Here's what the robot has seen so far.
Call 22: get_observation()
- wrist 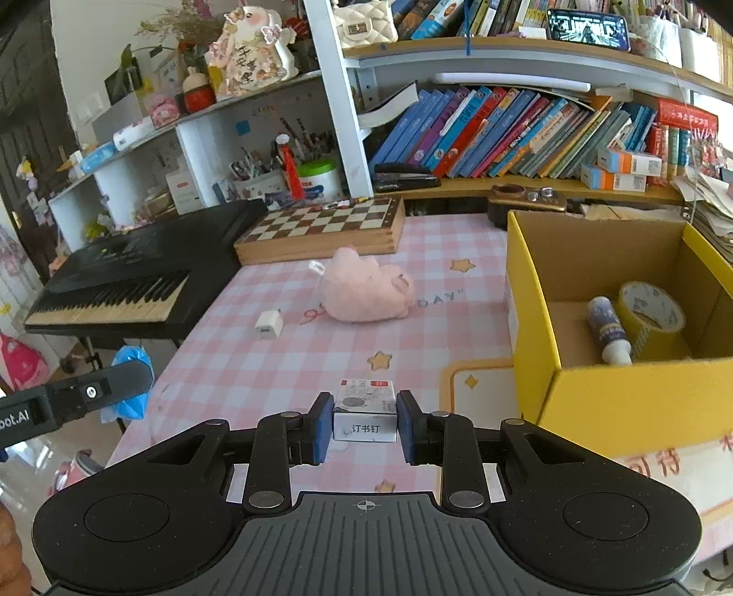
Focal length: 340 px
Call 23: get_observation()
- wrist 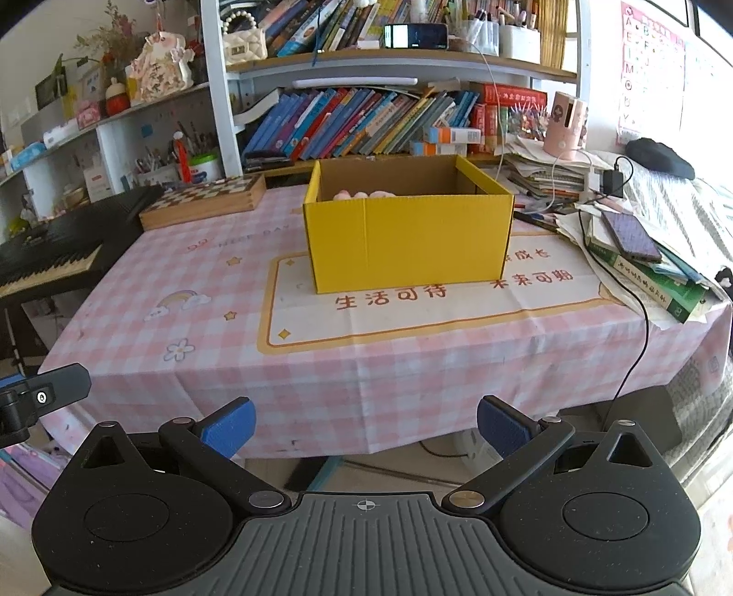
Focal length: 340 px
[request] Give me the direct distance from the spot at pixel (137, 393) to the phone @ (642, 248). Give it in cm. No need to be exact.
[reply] 73 cm
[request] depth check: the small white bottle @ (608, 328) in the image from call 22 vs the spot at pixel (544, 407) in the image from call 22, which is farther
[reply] the small white bottle @ (608, 328) in the image from call 22
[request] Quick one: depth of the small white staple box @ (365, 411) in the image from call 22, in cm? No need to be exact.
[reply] 12 cm
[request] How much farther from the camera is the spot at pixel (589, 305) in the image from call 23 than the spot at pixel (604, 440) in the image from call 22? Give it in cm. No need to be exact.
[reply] 18 cm
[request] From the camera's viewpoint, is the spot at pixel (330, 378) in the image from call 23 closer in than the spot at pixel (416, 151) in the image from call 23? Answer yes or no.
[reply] yes
